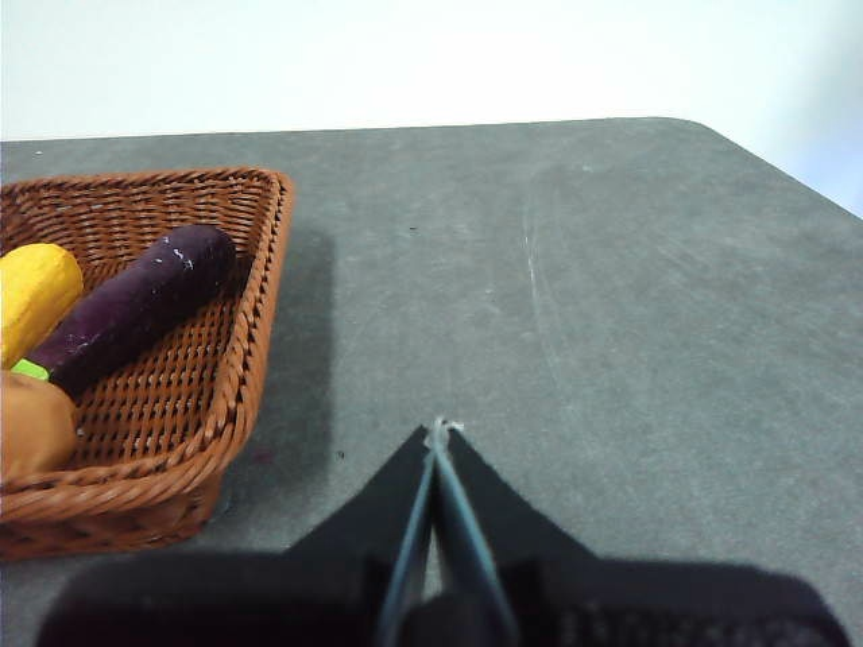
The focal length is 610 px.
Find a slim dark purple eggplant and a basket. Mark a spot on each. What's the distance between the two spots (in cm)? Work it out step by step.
Slim dark purple eggplant: at (184, 268), depth ≈ 33.6 cm
Basket: at (163, 425), depth ≈ 28.6 cm
Offset across the image ≈ 7.9 cm
Depth offset = 33.6 − 28.6 = 5.0 cm
Straight-line distance = √(offset across the image² + depth offset²) = √(7.9² + 5.0²) = 9.3 cm
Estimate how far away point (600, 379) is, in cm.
33.8
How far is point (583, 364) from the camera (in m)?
0.348
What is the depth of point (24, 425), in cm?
22.8
